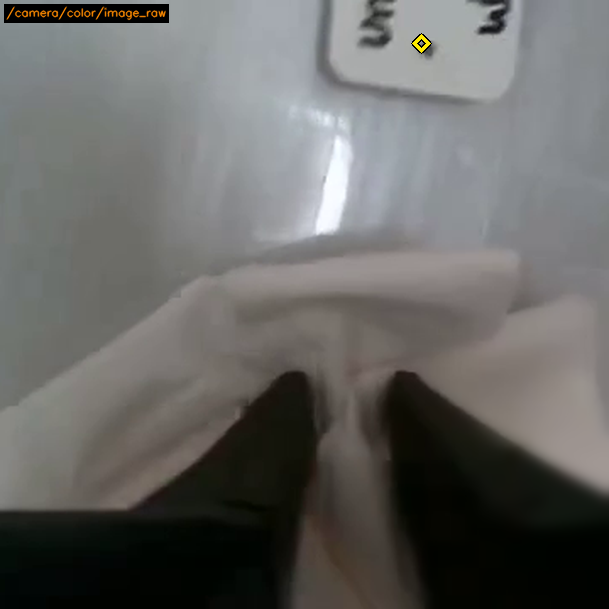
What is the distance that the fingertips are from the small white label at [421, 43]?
6.9cm

